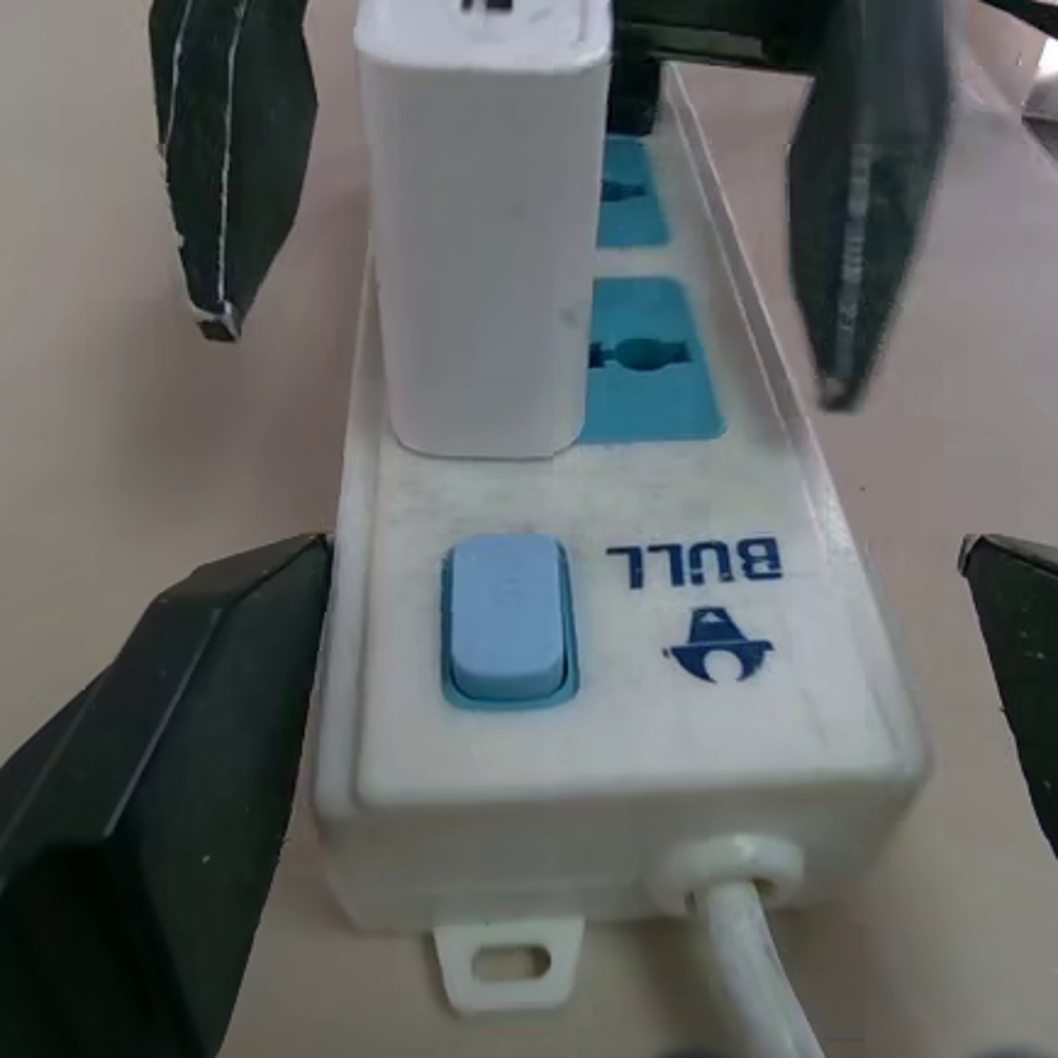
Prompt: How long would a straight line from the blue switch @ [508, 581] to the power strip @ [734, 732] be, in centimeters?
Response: I get 2.7 centimeters.

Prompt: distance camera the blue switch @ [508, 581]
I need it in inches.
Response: I'd estimate 3.9 inches.

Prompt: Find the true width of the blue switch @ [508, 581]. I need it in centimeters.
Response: Probably around 1.3 centimeters.

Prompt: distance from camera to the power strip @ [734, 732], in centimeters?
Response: Close to 9.1 centimeters.

